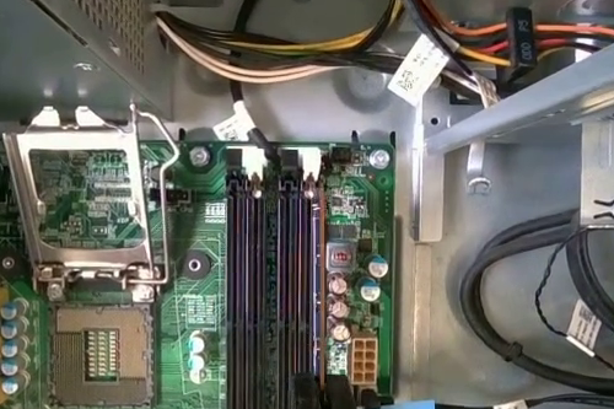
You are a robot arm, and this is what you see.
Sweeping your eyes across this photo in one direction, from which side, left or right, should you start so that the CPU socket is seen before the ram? Left
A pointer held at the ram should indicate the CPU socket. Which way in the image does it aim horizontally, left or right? Left
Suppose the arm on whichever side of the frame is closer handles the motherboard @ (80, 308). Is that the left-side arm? Yes
